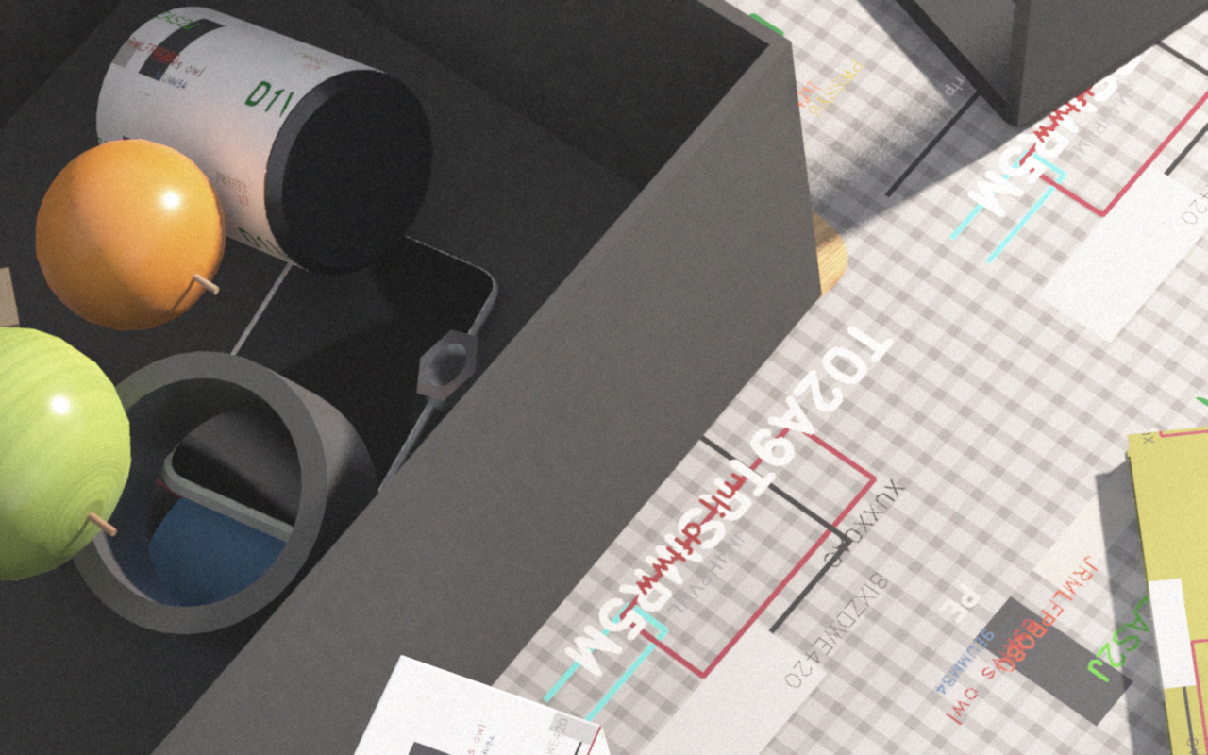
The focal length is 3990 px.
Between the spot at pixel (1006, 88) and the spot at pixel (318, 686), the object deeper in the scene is the spot at pixel (1006, 88).
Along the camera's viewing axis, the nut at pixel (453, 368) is 1.40 metres out.
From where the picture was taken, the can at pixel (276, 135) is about 1.36 metres away.
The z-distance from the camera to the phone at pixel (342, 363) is 1.40 metres.
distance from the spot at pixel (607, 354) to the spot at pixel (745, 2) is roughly 0.24 metres
